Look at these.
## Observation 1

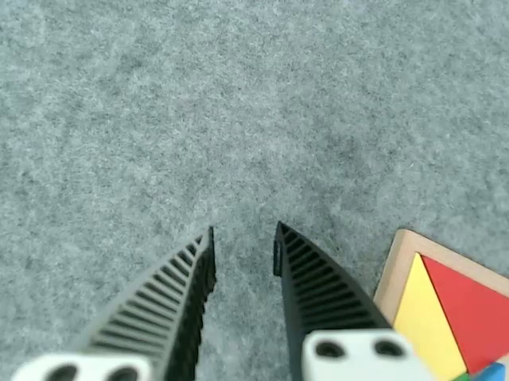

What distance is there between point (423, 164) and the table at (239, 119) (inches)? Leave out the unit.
4.6

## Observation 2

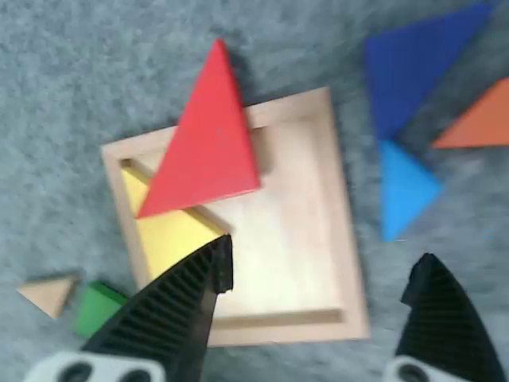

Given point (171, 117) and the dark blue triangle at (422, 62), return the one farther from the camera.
point (171, 117)

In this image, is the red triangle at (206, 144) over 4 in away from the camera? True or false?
true

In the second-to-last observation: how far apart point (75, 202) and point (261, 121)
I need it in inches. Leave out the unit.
4.1

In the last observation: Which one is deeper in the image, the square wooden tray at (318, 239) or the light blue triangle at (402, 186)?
square wooden tray

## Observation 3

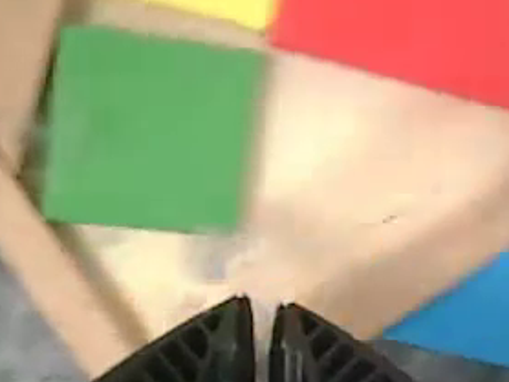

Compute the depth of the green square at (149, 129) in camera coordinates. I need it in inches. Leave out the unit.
6.1

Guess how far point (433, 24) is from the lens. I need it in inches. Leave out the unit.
6.2

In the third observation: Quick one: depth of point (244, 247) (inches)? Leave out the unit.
6.5

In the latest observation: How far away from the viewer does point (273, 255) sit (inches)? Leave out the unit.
6.6

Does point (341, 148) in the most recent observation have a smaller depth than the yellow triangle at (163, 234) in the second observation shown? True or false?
true

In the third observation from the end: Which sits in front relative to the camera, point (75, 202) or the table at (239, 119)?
point (75, 202)

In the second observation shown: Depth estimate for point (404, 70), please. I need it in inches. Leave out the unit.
5.8

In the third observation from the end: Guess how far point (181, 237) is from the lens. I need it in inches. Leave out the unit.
7.1

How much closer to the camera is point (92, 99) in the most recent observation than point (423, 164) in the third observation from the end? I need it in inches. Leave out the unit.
2.7

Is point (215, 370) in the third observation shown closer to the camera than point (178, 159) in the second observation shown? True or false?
true

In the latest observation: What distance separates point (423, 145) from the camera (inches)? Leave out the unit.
6.6

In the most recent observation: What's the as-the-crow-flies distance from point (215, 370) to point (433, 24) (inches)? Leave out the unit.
3.2

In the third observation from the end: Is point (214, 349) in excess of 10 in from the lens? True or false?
false

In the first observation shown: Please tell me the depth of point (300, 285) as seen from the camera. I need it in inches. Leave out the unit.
4.0

